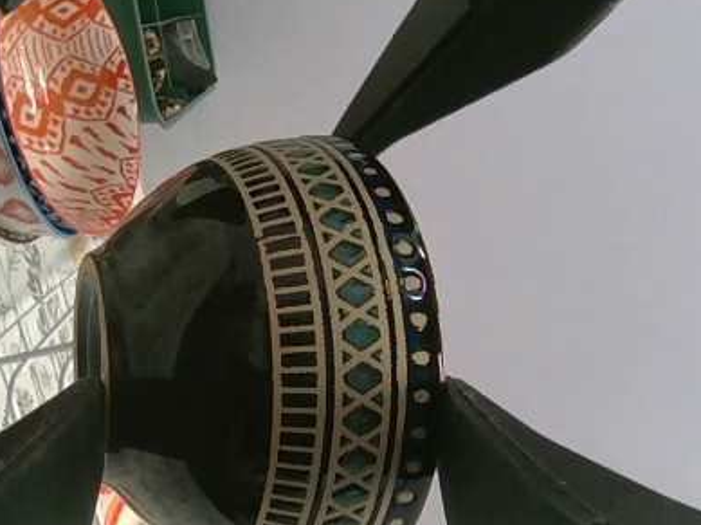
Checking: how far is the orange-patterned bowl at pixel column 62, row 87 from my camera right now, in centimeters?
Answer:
33.9 cm or so.
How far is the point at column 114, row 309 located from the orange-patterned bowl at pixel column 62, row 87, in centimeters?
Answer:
About 24.0 cm.
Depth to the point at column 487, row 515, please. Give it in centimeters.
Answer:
Roughly 11.0 cm.
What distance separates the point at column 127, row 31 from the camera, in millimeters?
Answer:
Close to 424 mm.
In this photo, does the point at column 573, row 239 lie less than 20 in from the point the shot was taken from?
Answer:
no
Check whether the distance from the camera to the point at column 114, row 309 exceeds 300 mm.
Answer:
no
